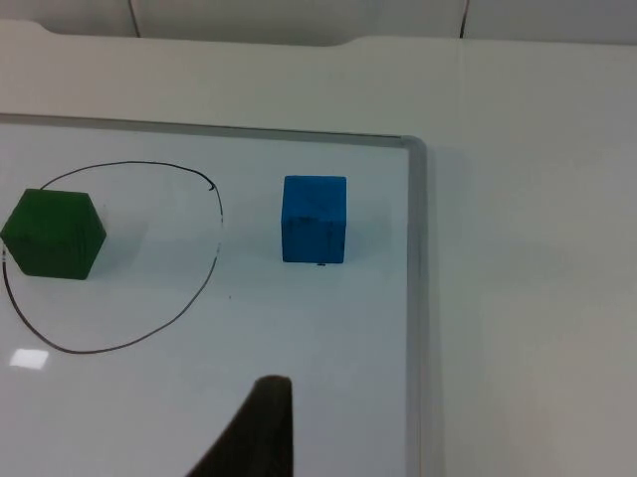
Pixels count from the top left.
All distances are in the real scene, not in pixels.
The distance of the spot at pixel (421, 208) from the spot at pixel (228, 352) is about 21.4 cm.
The spot at pixel (578, 153) and the spot at pixel (185, 144) sit about 37.8 cm from each other.
The estimated depth of the spot at pixel (578, 153) from the camera is 58.4 cm.
The z-distance from the camera to the spot at pixel (228, 352) is 43.9 cm.
The estimated depth of the spot at pixel (185, 144) from the camera is 59.3 cm.
The range from the camera to the spot at pixel (421, 208) is 53.4 cm.
Of the spot at pixel (590, 356) and the spot at pixel (94, 88), the shallower in depth is the spot at pixel (590, 356).
Going straight from the spot at pixel (590, 356) to the spot at pixel (94, 88) covers 55.2 cm.
